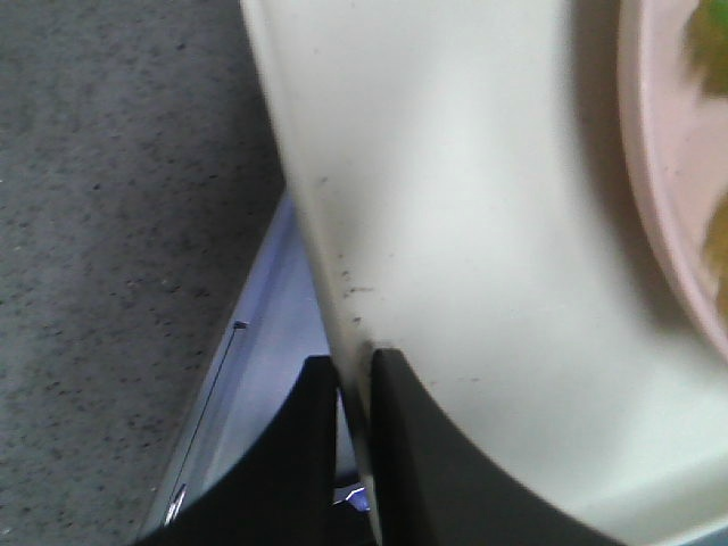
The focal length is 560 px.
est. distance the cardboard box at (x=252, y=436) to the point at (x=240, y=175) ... cardboard box not found
plate position in the image ... (x=671, y=171)
depth reading for the point at (x=204, y=463) ... 25.1 cm
